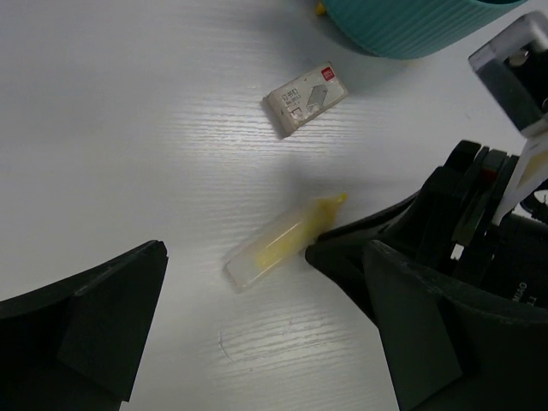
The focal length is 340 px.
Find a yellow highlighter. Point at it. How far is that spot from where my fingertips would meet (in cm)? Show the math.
Where the fingertips would meet: pixel (263, 246), depth ≈ 14.9 cm
Yellow highlighter: pixel (295, 230), depth ≈ 24.4 cm
Forward = object depth - fingertip depth = 24.4 - 14.9 = 9.5 cm
Right of the fingertips ≈ 2.0 cm
Down from the fingertips ≈ -0.1 cm
Total distance = √(forward² + right² + down²) = √(9.5² + 2.0² + (-0.1)²) = 9.7 cm
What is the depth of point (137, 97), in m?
0.21
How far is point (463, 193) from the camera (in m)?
0.14
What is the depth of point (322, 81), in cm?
23.9
